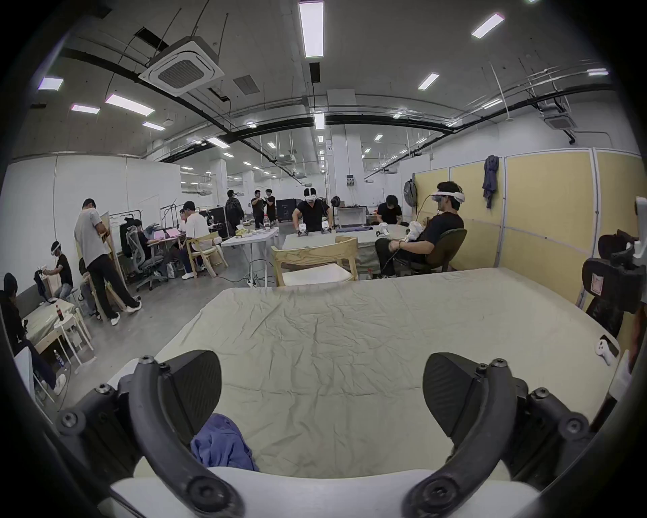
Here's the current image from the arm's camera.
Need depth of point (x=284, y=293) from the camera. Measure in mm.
1000 mm

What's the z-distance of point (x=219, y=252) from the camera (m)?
3.201 m

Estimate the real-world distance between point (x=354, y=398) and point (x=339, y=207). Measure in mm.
5992 mm

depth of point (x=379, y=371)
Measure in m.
0.467 m

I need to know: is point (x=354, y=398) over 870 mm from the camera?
No

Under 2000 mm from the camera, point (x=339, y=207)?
No

